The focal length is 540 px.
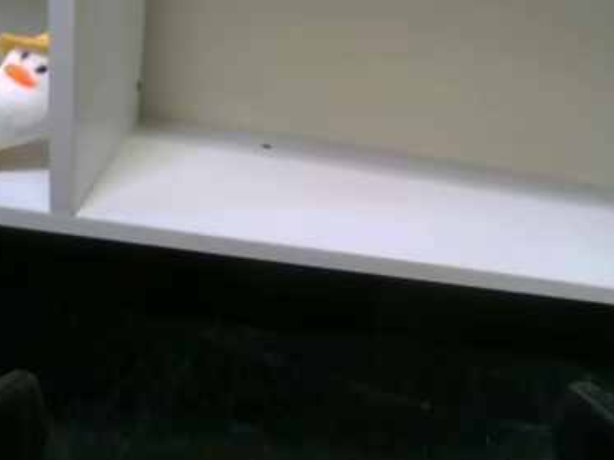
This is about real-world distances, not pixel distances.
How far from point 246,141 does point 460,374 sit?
0.794ft

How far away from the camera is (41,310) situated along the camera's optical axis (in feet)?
1.12

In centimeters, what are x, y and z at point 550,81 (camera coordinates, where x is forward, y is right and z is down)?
(46.2, 21.2, -13.0)

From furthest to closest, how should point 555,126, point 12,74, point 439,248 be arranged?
point 555,126 > point 439,248 > point 12,74

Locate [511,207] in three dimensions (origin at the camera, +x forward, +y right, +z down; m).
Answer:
(0.422, 0.161, -0.018)

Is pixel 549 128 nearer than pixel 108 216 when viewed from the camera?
No

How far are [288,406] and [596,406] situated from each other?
24.6 centimetres

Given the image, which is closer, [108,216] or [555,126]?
[108,216]

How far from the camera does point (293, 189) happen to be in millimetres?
378

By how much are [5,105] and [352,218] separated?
0.21 m

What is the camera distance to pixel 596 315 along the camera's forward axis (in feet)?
1.49

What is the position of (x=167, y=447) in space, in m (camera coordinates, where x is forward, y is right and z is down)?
(0.276, -0.072, 0.112)

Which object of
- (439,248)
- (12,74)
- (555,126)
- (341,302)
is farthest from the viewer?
(555,126)

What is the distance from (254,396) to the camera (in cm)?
31.5

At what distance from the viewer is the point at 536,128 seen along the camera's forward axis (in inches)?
19.07

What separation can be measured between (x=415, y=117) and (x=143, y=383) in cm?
31.4

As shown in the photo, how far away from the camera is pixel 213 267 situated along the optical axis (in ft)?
1.35

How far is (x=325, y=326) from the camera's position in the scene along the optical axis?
379 millimetres

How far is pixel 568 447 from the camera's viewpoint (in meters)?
0.09

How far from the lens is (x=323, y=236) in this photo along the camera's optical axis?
0.33 metres

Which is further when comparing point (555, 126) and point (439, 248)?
point (555, 126)

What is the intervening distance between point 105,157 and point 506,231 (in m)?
0.28

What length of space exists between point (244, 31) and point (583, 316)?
366mm
